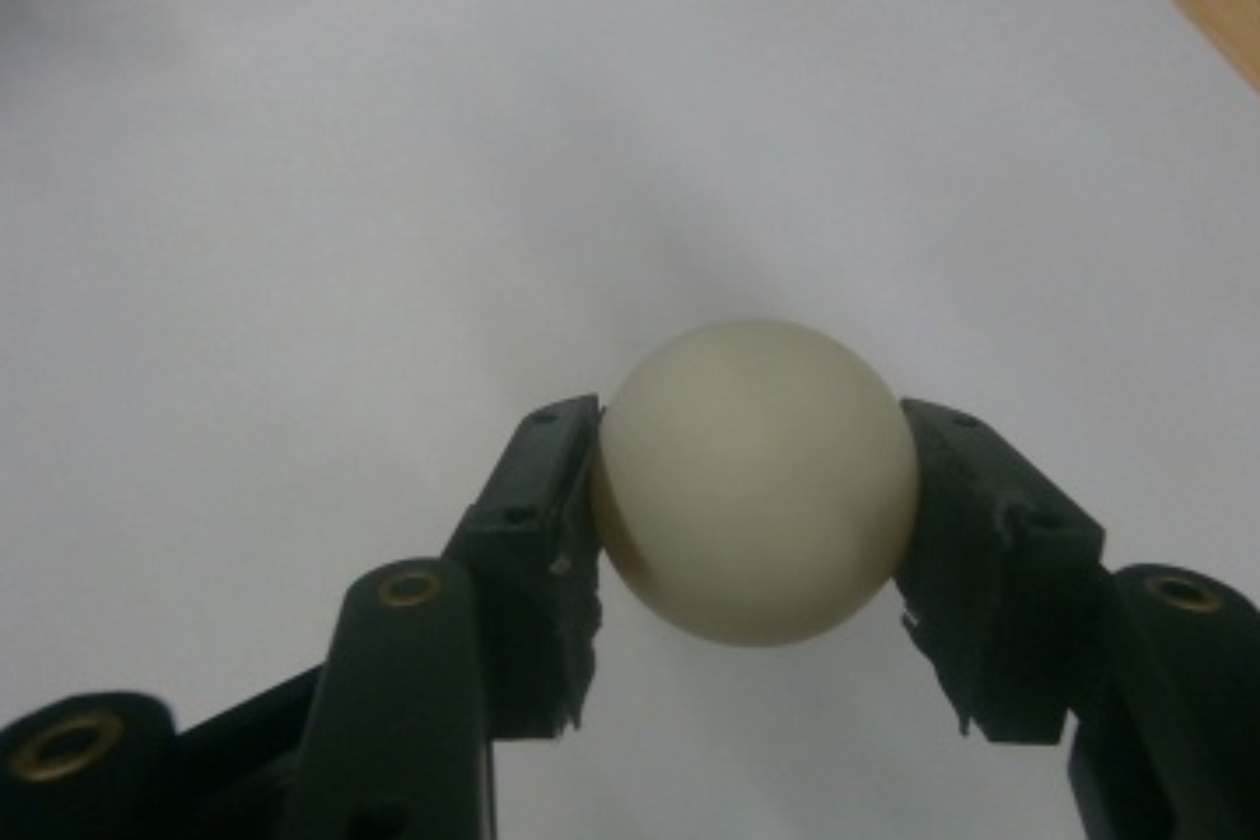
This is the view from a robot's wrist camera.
Q: To grasp the white ball, what opening width is needed? I need it in cm.
A: 3.9 centimeters.
